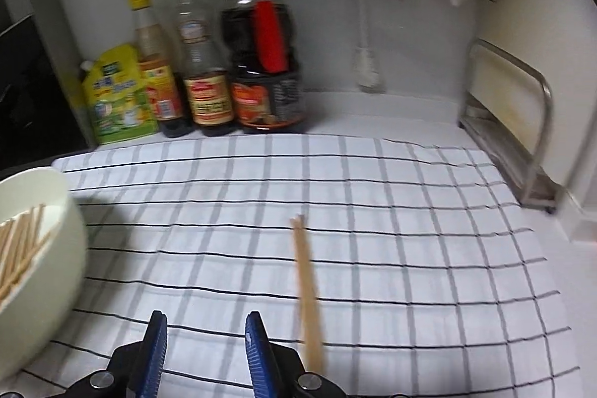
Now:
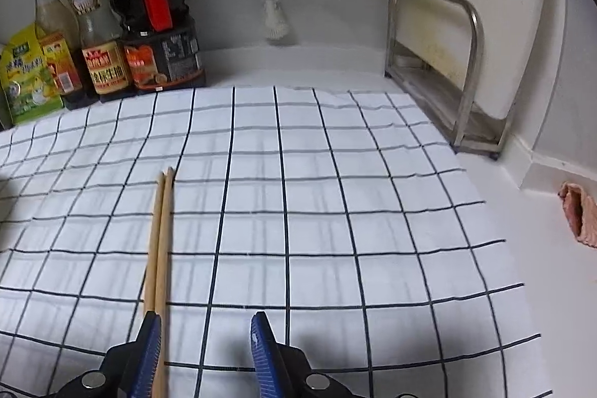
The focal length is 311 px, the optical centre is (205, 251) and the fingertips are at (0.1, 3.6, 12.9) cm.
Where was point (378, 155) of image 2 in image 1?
[466, 214]
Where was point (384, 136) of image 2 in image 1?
[469, 195]
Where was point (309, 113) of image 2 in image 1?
[409, 168]
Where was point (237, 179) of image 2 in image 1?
[361, 231]
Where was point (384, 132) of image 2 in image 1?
[469, 191]
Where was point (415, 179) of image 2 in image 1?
[494, 237]
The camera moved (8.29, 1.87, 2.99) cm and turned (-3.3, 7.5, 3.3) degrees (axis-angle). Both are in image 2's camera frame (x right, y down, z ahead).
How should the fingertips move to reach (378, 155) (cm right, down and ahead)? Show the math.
Same point in image 1: (466, 214)
Lens distortion: noticeable, but triangulation still works here
With the camera's turn undone = (466, 214) rotated by (3.3, -7.5, -3.3) degrees = (402, 187)
Shift in y = 187 − 155 = 32 px
Pixels from centre = 187 − 251 = -64 px
Depth = (focal length × move down − pixels from centre × move ahead) / shift = (311 × 1.87 − (-64) × 2.99) / 32 = (581.57 − (-191.36)) / 32 = 772.93 / 32 = 24.2 cm
Right of the camera ≈ 15.8 cm
Down from the camera ≈ -8.7 cm
From the fingertips = (right, down, depth) − fingertips = (15.8, -8.7, 24.2) − (0.1, 3.6, 12.9) = (15.7, -12.3, 11.3) cm
Is that point where the fingertips would close? no
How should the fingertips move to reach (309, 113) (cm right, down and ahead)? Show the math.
Same point in image 1: (409, 168)
Lens distortion: too large to triangulate
Depth by eye ≈ 29.3 cm
Right of the camera ≈ 11.0 cm
Down from the camera ≈ -14.7 cm
From the fingertips = (right, down, depth) − fingertips = (11.0, -14.7, 29.3) − (0.1, 3.6, 12.9) = (10.9, -18.3, 16.4) cm
Is that point where the fingertips would close? no
